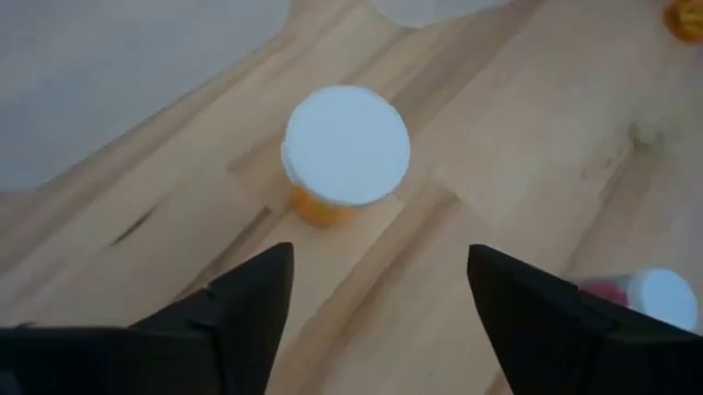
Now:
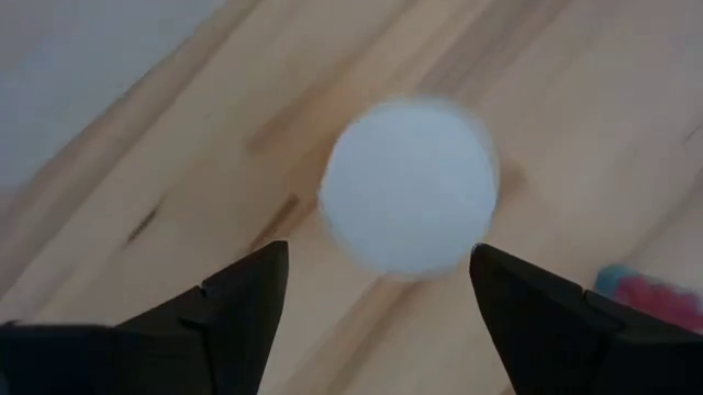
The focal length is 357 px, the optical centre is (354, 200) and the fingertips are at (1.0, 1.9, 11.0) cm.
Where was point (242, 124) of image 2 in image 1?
[227, 152]
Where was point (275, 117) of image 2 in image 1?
[253, 148]
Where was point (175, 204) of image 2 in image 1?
[162, 213]
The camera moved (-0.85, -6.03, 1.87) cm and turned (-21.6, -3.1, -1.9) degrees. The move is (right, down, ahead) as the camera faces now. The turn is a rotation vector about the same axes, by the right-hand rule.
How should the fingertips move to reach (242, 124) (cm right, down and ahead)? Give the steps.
Match in image 1: (227, 152)
Lens distortion: small
Corrected for the turn = (227, 152) rotated by (21.6, 3.1, 1.9) degrees = (237, -2)
Parallax in y = -2 - 124 = -126 px
Pixels from centre = -2 - 200 = -202 px
Depth = (focal length · move down - pixels from centre · move ahead) / parallax = (357 · (-6.03) - (-202) · 1.87) / (-126) = (-2152.71 - (-377.74)) / (-126) = -1774.97 / (-126) = 14.1 cm
Right of the camera = (x - centre x) · depth / focal length = (242 - 354) · 14.1 / 357 = -4.4 cm
Down from the camera = (y - centre y) · depth / focal length = (124 - 200) · 14.1 / 357 = -3.0 cm
Offset = (right, down, depth) - fingertips = (-4.4, -3.0, 14.1) - (1.0, 1.9, 11.0) = (-5.4, -4.9, 3.1) cm
If I closed now, would that point be between the fingertips? no
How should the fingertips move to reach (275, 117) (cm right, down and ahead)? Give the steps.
Match in image 1: (253, 148)
Lens distortion: small
Corrected for the turn = (253, 148) rotated by (21.6, 3.1, 1.9) degrees = (265, -7)
Parallax in y = -7 - 117 = -124 px
Pixels from centre = -7 - 200 = -207 px
Depth = (focal length · move down - pixels from centre · move ahead) / parallax = (357 · (-6.03) - (-207) · 1.87) / (-124) = (-2152.71 - (-387.09)) / (-124) = -1765.62 / (-124) = 14.2 cm
Right of the camera = (x - centre x) · depth / focal length = (275 - 354) · 14.2 / 357 = -3.1 cm
Down from the camera = (y - centre y) · depth / focal length = (117 - 200) · 14.2 / 357 = -3.3 cm
Offset = (right, down, depth) - fingertips = (-3.1, -3.3, 14.2) - (1.0, 1.9, 11.0) = (-4.1, -5.2, 3.2) cm
If I closed now, would that point be between the fingertips? no
